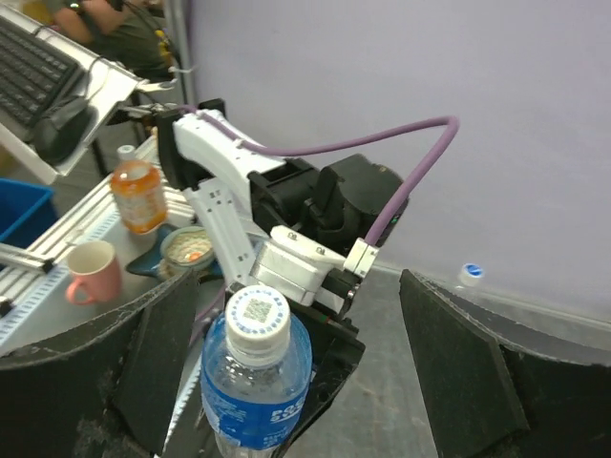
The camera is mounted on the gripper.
Input: If the printed code at pixel x=258, y=309 were knocked directly away from the white bottle cap at pixel x=126, y=152, would it slide toward the left or right edge of the picture?
Output: right
Input: If one person said the white bottle cap at pixel x=126, y=152 is left of the printed code at pixel x=258, y=309 and another said the printed code at pixel x=258, y=309 is left of the white bottle cap at pixel x=126, y=152, which claim would be wrong, the second claim or the first claim?
Output: the second claim
Input: At a constant speed, which of the pink mug at pixel x=94, y=267 or the printed code at pixel x=258, y=309 would the camera reach later if heading straight for it?
Output: the pink mug
Input: Which direction, left or right, would a camera pan that heads toward the pink mug at pixel x=94, y=267?
Output: left
Input: To set a cup down as far from the pink mug at pixel x=94, y=267 as possible, which side of the image should it go on, left or right?
Output: right
Input: Rotate this image 180 degrees: would the white bottle cap at pixel x=126, y=152 then appear lower than the pink mug at pixel x=94, y=267?
Output: yes
